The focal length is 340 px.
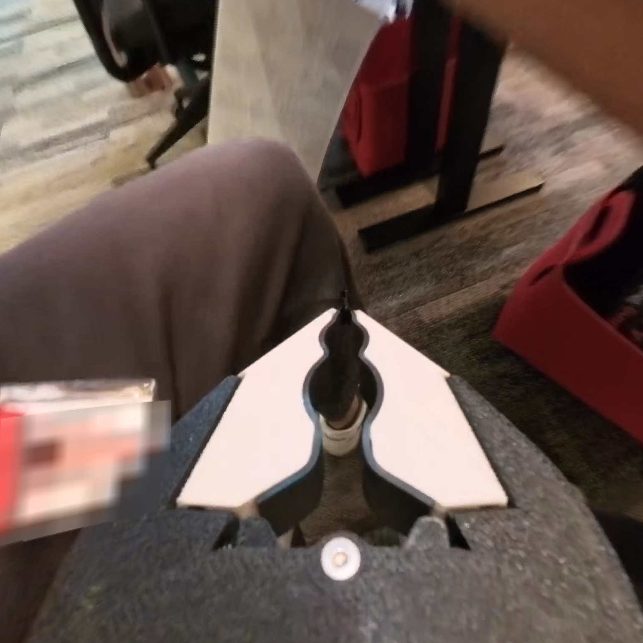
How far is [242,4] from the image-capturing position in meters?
0.574

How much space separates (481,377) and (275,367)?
76.9cm

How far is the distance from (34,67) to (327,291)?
2.699 m

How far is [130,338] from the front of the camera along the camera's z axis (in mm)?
213

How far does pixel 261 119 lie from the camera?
657 mm

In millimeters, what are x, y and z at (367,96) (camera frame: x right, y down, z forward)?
(129, -592, 938)

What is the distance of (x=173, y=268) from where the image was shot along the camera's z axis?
0.215m

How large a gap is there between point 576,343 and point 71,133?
2.027 m

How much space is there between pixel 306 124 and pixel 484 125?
43.4cm

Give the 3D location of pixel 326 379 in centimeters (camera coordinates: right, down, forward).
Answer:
(0.2, 1.9, 10.4)

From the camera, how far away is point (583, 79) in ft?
0.397

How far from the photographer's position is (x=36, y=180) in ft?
4.807

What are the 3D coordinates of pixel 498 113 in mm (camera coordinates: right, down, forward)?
(648, -741, 1223)

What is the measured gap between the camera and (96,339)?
8.16 inches

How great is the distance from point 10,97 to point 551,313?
2575 millimetres

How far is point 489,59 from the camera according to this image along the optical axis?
0.669m

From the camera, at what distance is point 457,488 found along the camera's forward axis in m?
0.062

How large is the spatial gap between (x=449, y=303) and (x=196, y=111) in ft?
3.386
